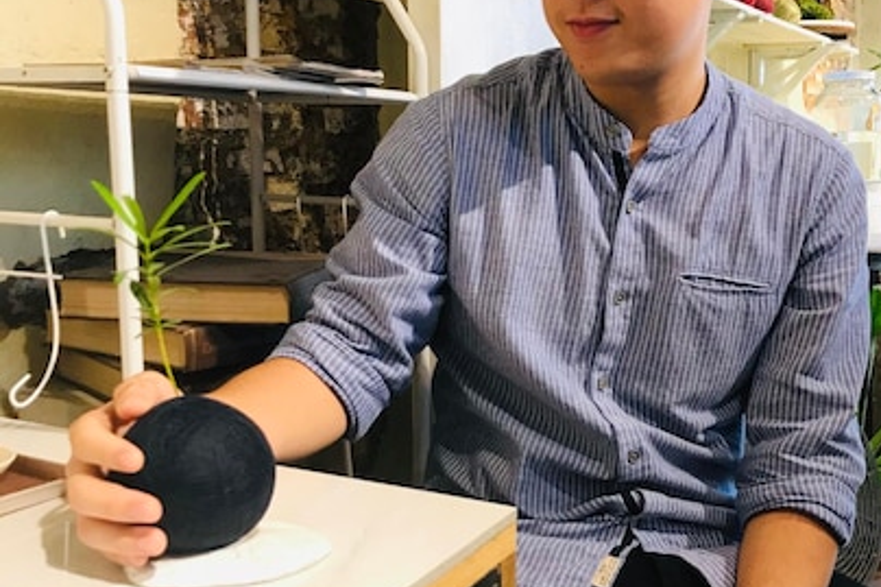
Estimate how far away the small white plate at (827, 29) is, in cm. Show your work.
Edge pixels: (799, 26), (855, 26)
Actual size ~ 17.4 cm
Apparent size = 855 - 799 = 56 px
Focal length ~ 1090 px
Depth = focal length * actual size / apparent size = 1090 * 17.4 / 56 = 338.7 cm
